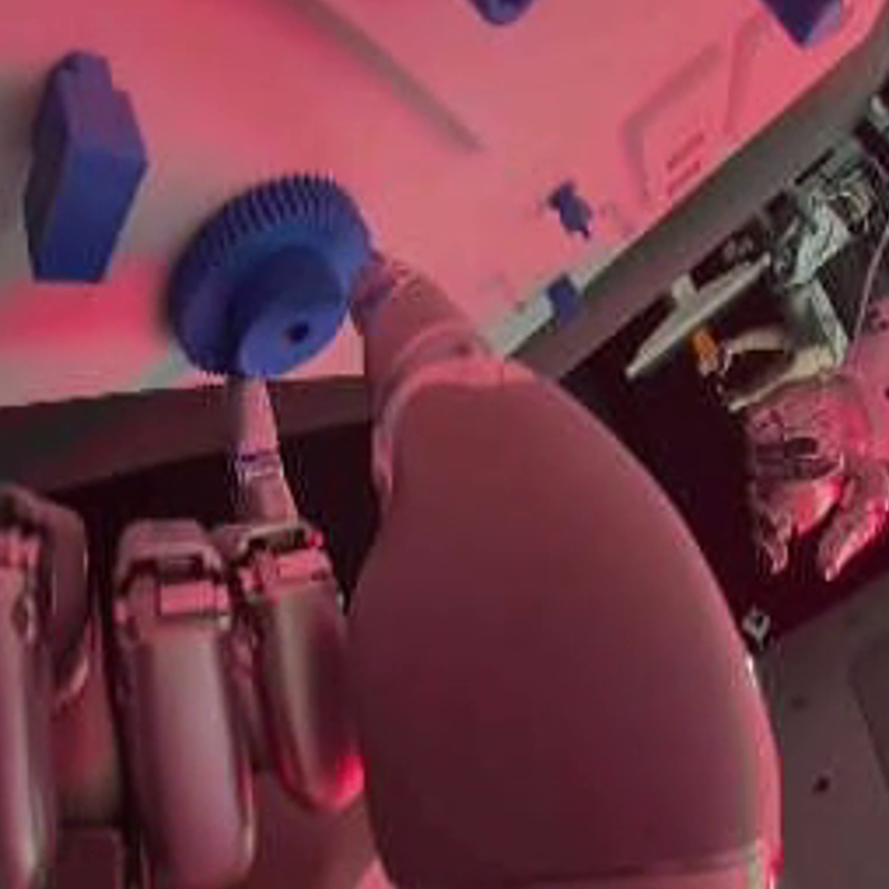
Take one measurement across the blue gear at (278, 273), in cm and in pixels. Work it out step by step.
Real span ~ 5.6 cm
Opposite edges: (180, 339), (361, 218)
Span in pixels = sqrt((361 - 180)**2 + (339 - 218)**2) = 218 px
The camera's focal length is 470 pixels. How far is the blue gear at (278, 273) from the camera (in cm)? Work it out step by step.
Depth = focal length * real span / span in pixels = 470 * 5.6 / 218 = 12.1 cm
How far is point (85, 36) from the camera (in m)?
0.056
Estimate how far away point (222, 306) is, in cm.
11.7
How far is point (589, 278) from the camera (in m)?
0.326
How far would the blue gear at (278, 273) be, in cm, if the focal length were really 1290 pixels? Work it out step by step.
Depth = focal length * real span / span in pixels = 1290 * 5.6 / 218 = 33.1 cm
